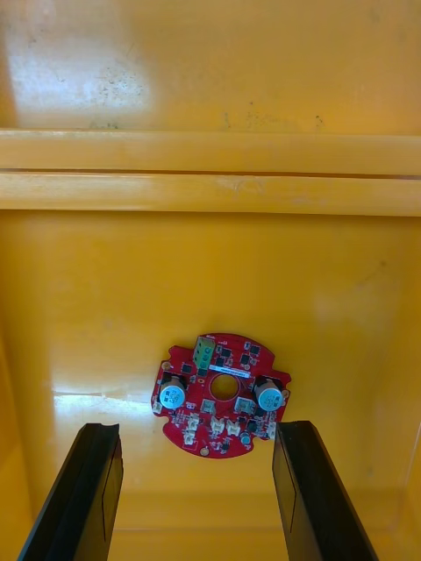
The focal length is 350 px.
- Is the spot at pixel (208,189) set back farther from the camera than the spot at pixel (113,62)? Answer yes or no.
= no
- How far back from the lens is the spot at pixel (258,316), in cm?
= 22.7
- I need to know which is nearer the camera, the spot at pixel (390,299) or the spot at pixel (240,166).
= spot at pixel (240,166)
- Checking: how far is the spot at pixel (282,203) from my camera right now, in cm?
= 14.2
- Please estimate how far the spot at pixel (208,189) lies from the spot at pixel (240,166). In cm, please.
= 1.6
